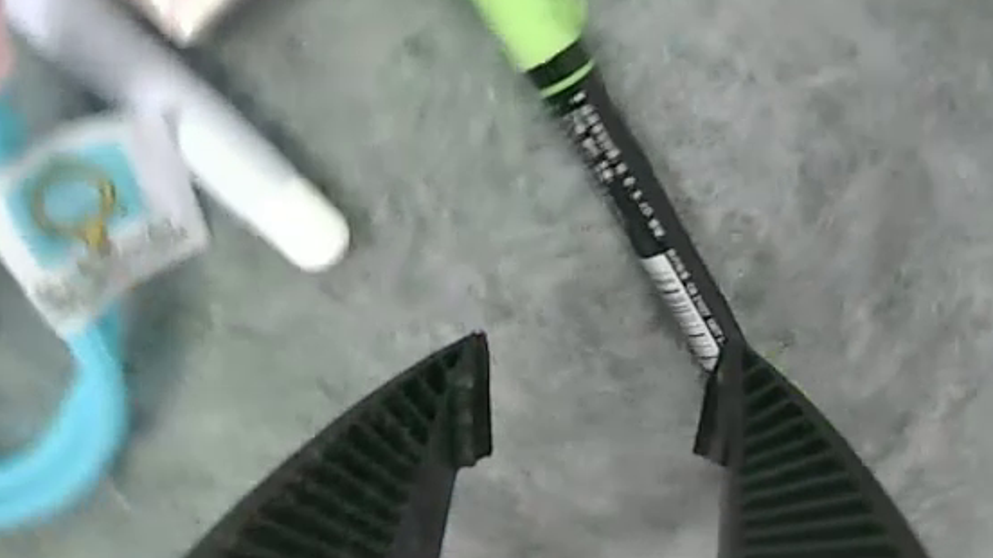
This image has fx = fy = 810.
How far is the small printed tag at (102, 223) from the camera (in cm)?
13.1
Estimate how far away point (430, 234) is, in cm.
15.2
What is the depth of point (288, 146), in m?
0.14
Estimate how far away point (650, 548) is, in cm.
17.6
